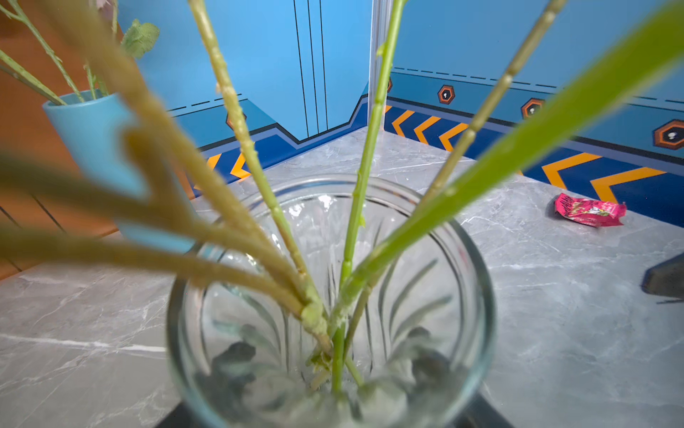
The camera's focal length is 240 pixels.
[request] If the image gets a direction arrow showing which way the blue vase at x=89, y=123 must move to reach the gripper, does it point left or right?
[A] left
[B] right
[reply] [B] right
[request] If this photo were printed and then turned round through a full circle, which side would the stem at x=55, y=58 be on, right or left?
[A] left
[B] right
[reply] [A] left
